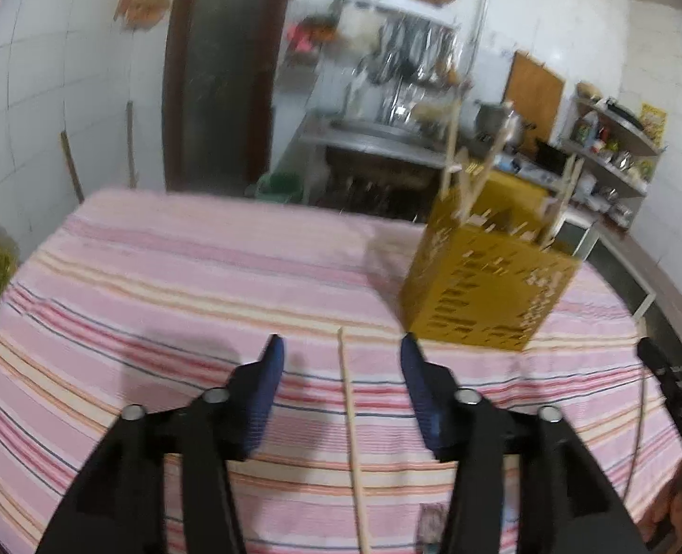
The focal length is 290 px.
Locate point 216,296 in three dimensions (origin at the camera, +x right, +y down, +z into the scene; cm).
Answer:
(-12.2, 2.0, 26.6)

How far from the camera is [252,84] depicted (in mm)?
1170

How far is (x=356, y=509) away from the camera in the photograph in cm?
14.4

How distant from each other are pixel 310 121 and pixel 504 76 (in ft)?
3.747

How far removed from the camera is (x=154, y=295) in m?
0.247

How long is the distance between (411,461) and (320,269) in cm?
22.2

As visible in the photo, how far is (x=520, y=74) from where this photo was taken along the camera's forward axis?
1092 millimetres

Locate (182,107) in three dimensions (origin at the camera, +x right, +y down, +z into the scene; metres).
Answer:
(-0.852, -0.901, 1.191)

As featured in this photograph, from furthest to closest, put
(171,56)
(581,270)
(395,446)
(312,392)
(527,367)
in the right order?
(171,56) > (581,270) > (527,367) > (312,392) > (395,446)

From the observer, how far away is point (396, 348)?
265 millimetres

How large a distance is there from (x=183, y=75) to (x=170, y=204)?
51.17 inches

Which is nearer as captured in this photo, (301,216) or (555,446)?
(555,446)

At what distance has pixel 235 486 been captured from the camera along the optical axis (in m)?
0.146

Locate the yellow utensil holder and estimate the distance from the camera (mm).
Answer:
(487, 285), 236 mm

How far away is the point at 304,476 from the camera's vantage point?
0.163 metres

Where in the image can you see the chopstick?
(353, 453)

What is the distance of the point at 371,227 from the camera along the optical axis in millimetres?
422

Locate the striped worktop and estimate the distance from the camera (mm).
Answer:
[152, 290], 251 mm

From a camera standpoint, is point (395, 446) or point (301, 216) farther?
point (301, 216)

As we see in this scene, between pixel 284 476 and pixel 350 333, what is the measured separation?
0.473 feet
